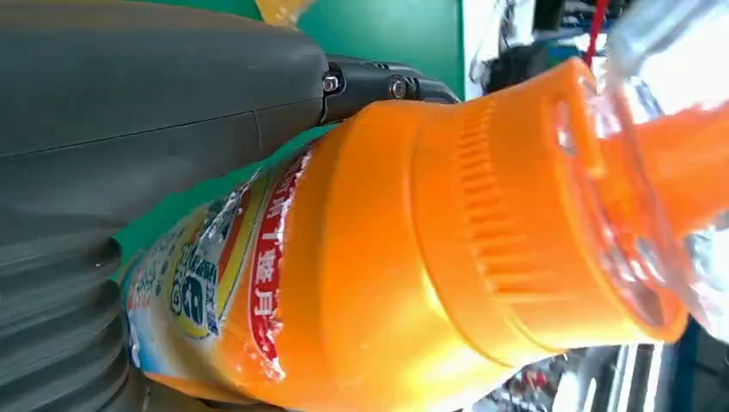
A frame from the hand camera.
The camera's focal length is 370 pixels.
Compute the depth of point (537, 65) in camera coordinates. Roughly is fine. Don't use digits.

ninety-four centimetres

